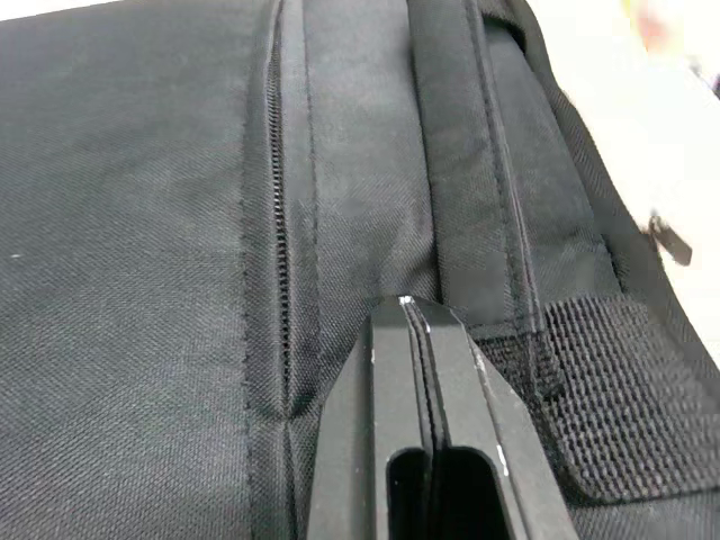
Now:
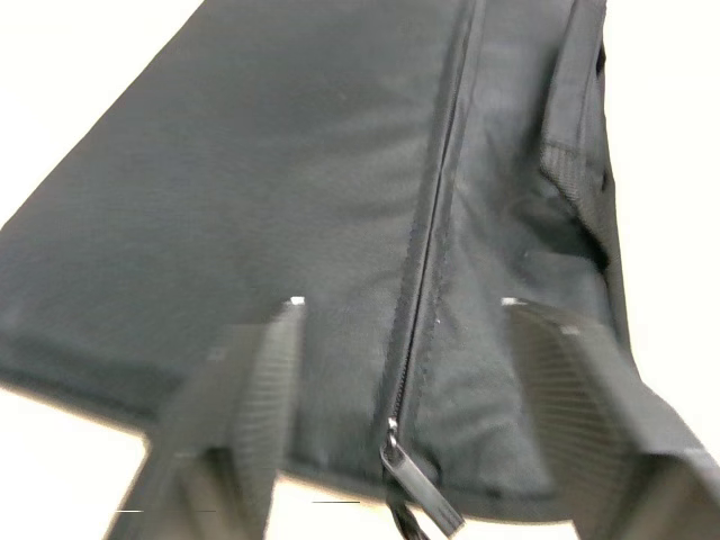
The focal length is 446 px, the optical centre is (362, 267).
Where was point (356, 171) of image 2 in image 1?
[89, 368]
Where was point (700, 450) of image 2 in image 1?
on the gripper
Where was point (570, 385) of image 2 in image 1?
on the gripper
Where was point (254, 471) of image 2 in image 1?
on the gripper
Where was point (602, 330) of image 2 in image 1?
on the gripper
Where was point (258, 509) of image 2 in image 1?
on the gripper
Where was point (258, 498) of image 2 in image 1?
on the gripper
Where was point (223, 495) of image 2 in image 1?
on the gripper
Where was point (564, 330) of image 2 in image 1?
on the gripper
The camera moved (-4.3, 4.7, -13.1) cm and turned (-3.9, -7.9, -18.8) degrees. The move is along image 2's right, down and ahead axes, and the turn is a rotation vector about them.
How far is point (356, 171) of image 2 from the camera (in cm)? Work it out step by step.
Same point in image 1: (89, 368)
Lens distortion: small
Corrected for the turn = (89, 368) rotated by (3.9, 7.9, 18.8) degrees = (157, 255)
Disparity in x = 157 - 356 = -199 px
Pixels from centre = 157 - 362 = -205 px
Depth = (focal length · move right - pixels from centre · move ahead) / disparity = (446 · (-4.3) - (-205) · (-13.1)) / (-199) = (-1917.8 - 2685.5) / (-199) = -4603.3 / (-199) = 23.1 cm
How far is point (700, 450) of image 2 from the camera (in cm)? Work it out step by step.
Same point in image 1: it moves with the camera, so can't triangulate
Depth by eye ≈ 5.9 cm
